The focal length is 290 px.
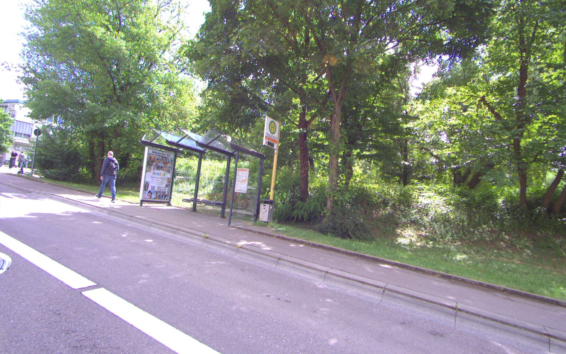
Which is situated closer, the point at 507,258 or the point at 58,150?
the point at 507,258

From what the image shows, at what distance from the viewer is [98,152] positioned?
63.0ft

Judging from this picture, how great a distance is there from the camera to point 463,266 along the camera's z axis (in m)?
6.99

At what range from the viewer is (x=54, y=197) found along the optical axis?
34.8ft

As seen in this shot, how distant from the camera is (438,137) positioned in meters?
22.0

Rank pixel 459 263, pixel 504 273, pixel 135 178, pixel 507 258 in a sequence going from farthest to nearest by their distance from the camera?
pixel 135 178 > pixel 507 258 > pixel 459 263 > pixel 504 273

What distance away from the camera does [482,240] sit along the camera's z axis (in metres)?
9.86

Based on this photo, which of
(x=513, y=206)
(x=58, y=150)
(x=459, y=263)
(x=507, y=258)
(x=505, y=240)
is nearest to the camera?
(x=459, y=263)

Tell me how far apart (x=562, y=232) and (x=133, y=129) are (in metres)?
20.7

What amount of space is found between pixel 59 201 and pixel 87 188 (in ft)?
18.1

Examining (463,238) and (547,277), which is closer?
(547,277)

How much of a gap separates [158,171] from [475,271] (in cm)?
1093

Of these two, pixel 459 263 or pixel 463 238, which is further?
pixel 463 238

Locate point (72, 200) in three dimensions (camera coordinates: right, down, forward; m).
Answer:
(-7.32, 0.50, 10.04)

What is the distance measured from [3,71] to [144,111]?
5870 mm

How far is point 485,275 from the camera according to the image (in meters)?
6.24

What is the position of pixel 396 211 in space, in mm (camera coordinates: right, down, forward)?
(4817, 1112, 12451)

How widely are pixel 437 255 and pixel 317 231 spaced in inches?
150

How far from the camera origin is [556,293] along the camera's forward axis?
5405 millimetres

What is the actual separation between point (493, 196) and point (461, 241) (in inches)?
158

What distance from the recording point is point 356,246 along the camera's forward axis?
7.59m

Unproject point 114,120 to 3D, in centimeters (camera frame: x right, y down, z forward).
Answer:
(-769, -280, 1317)

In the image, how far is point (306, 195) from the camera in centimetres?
1394
